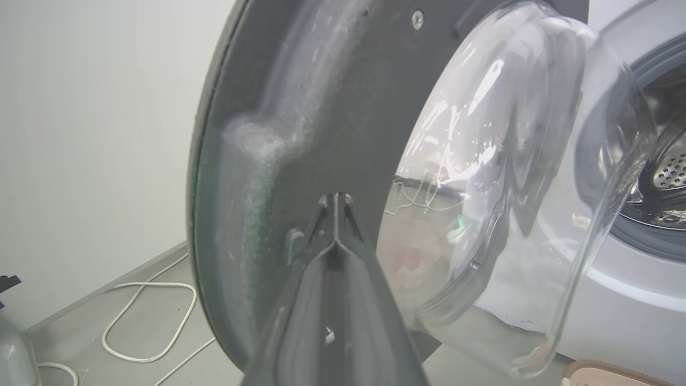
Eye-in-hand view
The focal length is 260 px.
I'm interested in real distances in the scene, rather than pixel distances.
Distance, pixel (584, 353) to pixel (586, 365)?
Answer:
5.9 inches
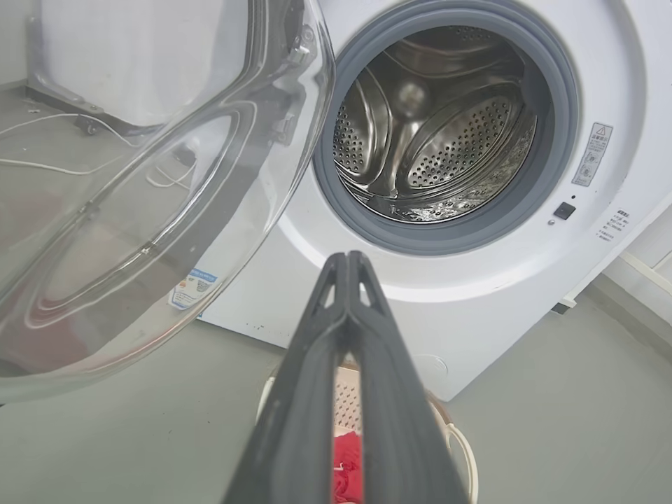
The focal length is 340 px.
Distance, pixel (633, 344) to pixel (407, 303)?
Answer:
53.9 inches
